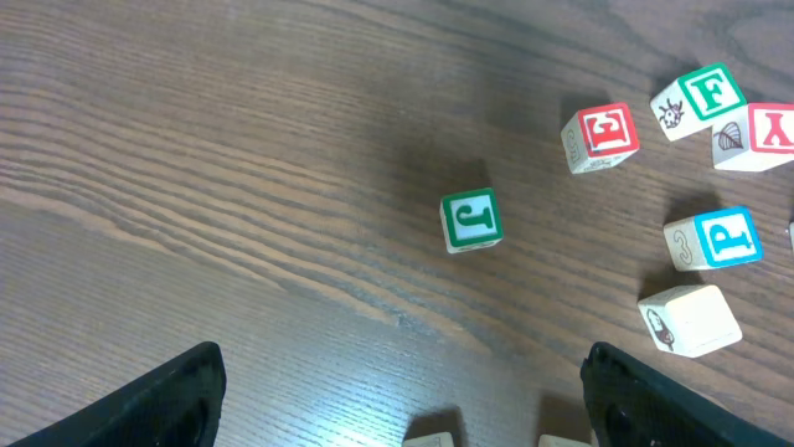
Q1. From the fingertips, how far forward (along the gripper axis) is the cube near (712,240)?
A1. 4.8 inches

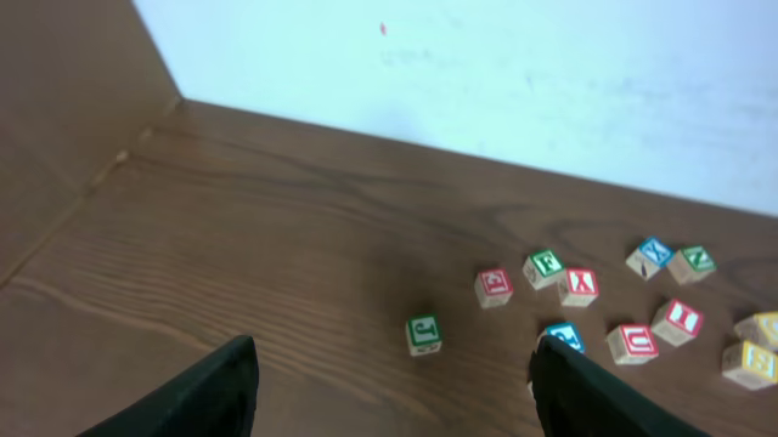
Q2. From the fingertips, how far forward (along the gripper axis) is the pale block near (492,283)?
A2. 10.9 inches

